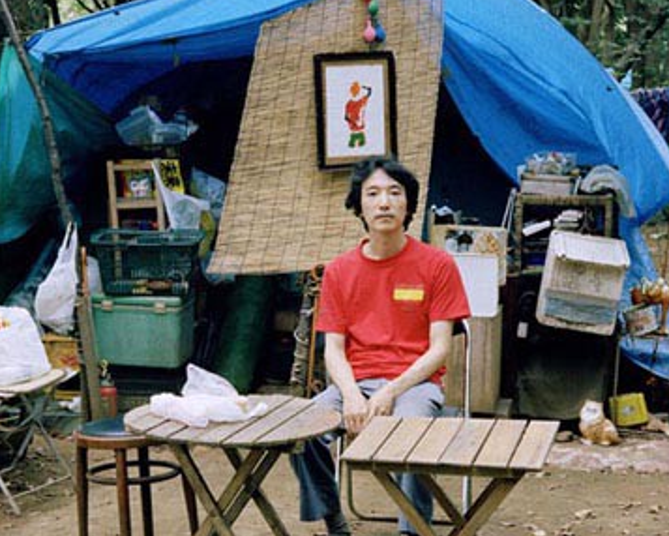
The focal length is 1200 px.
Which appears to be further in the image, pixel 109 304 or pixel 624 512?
pixel 109 304

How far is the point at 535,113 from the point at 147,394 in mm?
2867

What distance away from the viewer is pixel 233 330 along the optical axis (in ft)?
24.5

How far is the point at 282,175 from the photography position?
273 inches

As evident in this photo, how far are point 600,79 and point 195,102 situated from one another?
2724mm

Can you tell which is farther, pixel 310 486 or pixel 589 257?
pixel 589 257

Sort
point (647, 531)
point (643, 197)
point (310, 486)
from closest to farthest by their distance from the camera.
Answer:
point (310, 486)
point (647, 531)
point (643, 197)

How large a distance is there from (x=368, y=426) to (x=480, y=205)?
461cm

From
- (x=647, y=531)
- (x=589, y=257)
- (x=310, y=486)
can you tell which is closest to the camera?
(x=310, y=486)

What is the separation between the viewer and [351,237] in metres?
6.86

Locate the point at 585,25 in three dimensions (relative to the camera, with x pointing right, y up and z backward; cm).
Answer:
(401, 389, -1935)

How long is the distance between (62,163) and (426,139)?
2471mm

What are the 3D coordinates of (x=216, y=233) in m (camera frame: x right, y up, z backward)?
(-0.77, 0.23, -7.78)

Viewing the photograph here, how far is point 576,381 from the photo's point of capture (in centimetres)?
662

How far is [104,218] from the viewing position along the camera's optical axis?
8140 mm

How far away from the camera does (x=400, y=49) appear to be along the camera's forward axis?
22.6ft

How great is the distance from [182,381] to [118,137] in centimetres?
181

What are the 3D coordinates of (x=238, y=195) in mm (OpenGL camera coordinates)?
(-558, 421, -6951)

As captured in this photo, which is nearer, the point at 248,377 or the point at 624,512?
the point at 624,512

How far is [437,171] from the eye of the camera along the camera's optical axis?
8.19 metres

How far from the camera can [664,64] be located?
2206cm

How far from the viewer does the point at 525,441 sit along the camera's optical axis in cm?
360

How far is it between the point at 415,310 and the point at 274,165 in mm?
2825
